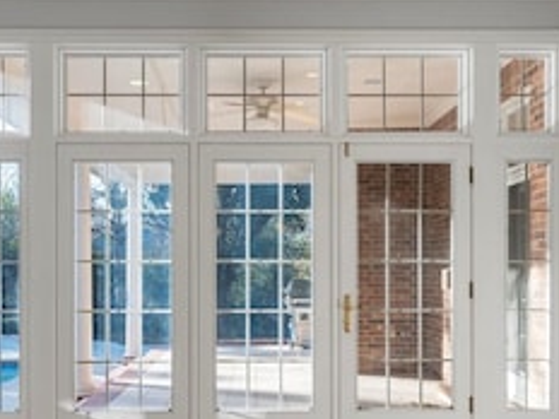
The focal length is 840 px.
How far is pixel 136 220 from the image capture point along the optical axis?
5508 mm

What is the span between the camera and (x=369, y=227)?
5.57 meters

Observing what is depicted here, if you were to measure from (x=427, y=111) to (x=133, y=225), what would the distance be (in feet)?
6.85

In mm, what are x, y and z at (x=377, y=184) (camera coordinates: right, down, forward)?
(639, -152, 5607)

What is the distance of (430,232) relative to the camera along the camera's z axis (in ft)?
18.3

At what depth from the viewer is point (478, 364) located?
216 inches

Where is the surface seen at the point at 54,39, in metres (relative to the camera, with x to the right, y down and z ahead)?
(-1.46, -1.08, 5.58)

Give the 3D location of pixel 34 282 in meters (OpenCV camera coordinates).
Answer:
(-1.58, 0.48, 5.41)

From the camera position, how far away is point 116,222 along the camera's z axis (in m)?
5.50

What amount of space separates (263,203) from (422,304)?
1.24 meters

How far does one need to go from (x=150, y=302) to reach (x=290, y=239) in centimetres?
100

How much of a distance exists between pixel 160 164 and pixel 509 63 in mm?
2433

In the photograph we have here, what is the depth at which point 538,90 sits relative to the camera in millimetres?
5791

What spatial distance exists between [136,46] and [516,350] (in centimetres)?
321

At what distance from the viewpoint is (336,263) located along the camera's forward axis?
5506mm

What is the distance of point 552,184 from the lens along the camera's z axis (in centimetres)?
562

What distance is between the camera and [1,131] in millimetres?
5570

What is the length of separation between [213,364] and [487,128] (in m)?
2.37
